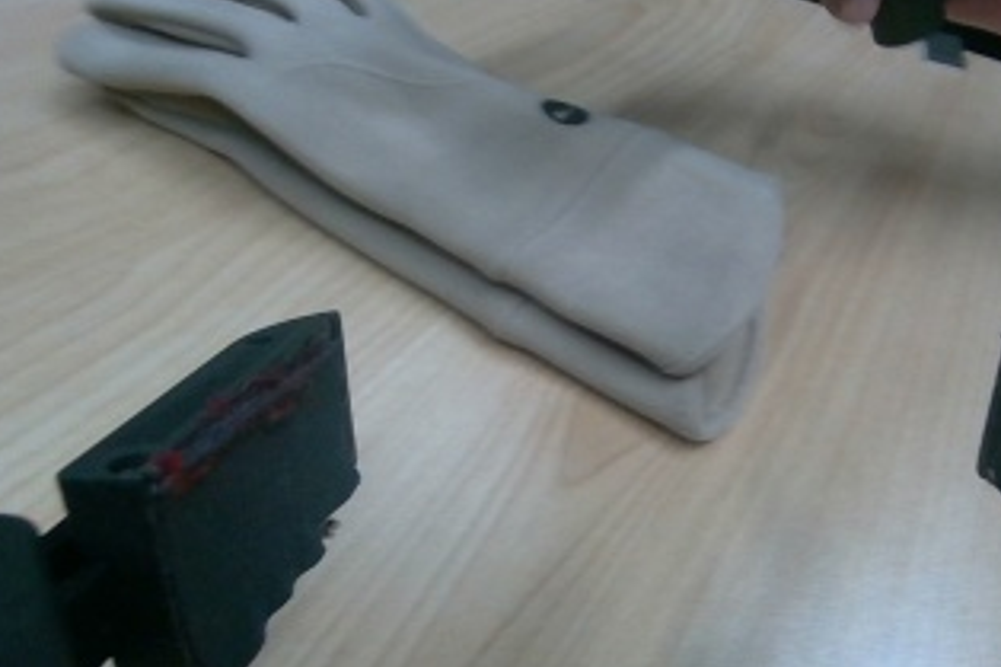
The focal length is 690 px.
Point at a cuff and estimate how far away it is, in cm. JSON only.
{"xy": [677, 336], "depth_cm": 16.5}
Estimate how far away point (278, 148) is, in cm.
21.3
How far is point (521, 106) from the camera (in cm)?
20.6
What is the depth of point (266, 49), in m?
0.21
